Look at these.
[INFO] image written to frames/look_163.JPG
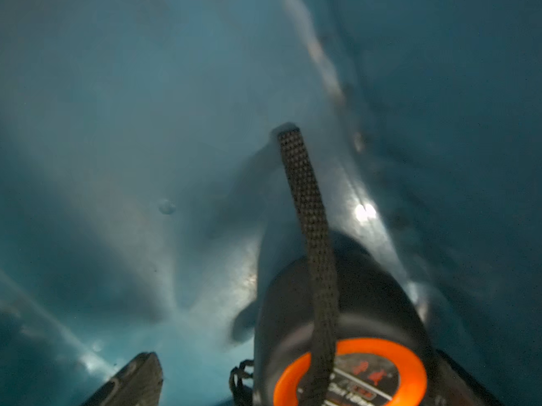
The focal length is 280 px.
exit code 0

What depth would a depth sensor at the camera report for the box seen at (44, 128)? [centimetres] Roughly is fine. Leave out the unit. 8
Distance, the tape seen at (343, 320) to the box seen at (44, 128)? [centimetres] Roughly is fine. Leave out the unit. 10
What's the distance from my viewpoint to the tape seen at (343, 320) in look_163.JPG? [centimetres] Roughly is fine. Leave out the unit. 8
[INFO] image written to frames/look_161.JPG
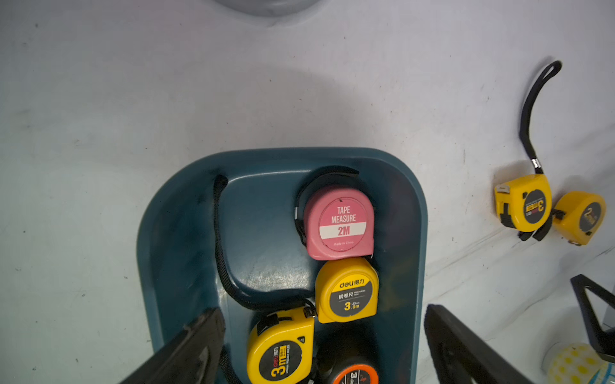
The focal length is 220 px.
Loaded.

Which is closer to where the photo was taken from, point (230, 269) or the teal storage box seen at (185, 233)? teal storage box seen at (185, 233)
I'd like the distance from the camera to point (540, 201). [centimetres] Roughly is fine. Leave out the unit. 23
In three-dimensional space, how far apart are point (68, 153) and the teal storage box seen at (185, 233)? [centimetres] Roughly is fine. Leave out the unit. 9
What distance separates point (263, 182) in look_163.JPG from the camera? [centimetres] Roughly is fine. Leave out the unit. 9
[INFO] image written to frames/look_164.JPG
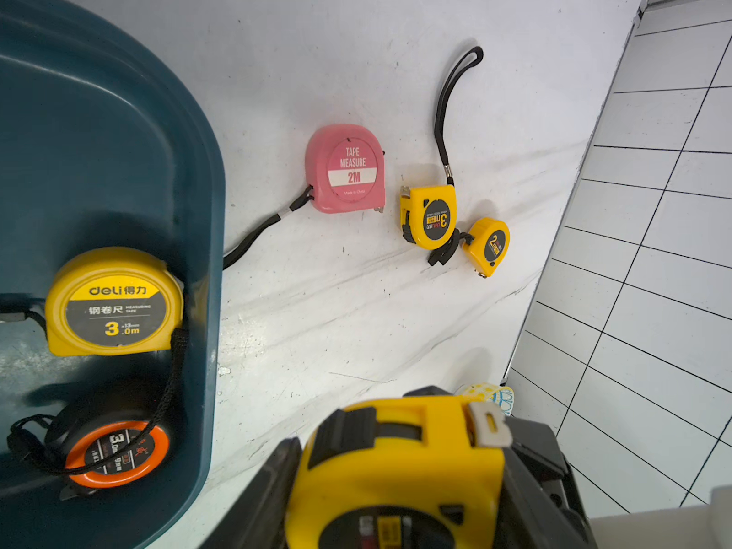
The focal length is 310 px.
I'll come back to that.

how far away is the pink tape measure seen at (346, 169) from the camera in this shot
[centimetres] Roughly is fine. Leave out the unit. 22
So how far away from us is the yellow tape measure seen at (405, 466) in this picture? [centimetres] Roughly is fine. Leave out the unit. 7
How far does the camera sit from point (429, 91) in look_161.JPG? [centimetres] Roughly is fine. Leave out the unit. 20
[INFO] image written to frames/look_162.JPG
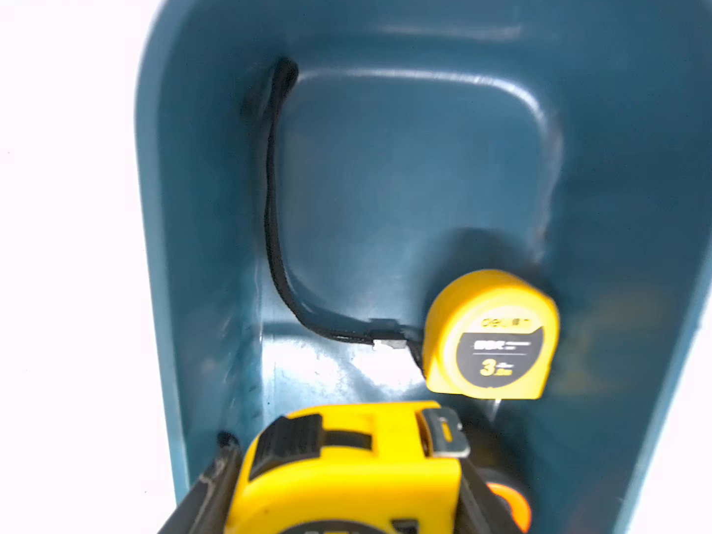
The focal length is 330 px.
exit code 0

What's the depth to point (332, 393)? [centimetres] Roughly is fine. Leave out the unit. 17
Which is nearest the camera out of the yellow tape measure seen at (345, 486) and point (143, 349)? yellow tape measure seen at (345, 486)
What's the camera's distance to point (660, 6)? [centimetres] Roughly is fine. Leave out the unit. 10
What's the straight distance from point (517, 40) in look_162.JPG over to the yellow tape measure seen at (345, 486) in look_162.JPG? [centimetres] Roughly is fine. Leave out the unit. 14
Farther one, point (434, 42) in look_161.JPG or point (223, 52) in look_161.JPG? point (434, 42) in look_161.JPG
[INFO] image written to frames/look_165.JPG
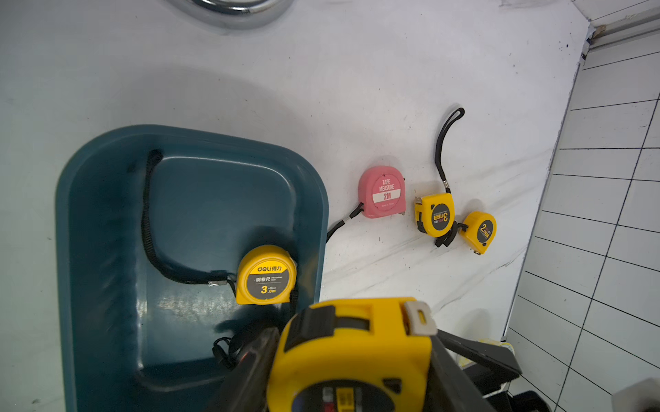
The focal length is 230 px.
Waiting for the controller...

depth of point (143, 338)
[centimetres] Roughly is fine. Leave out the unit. 21
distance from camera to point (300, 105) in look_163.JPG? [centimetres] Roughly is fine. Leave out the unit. 9
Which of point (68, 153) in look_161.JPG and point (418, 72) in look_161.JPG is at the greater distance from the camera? point (418, 72) in look_161.JPG
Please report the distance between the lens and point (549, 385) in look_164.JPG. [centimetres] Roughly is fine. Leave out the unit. 57
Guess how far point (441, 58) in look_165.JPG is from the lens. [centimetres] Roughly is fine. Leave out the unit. 30
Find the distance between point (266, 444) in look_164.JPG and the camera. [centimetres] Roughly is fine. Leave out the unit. 30
